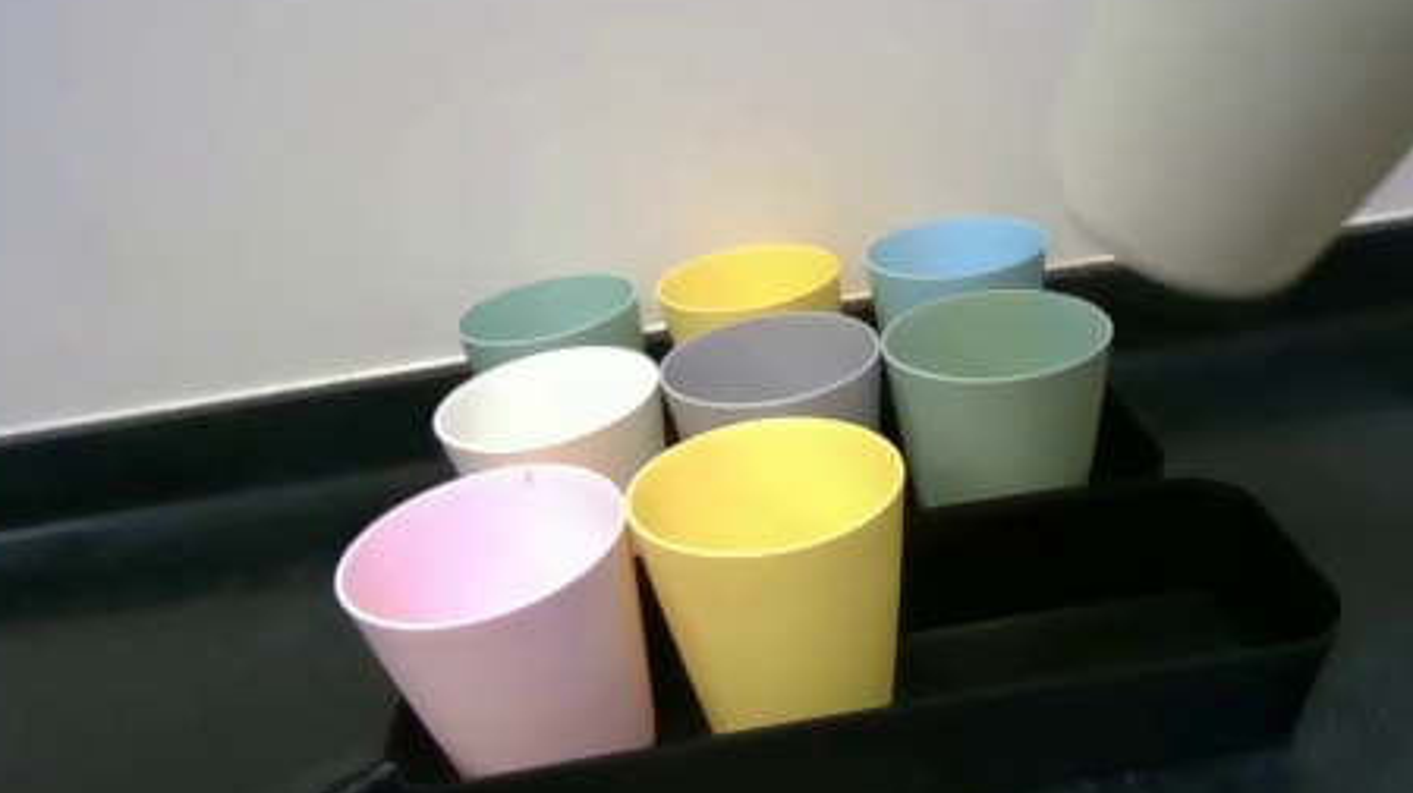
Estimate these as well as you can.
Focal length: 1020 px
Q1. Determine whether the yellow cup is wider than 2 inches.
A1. yes

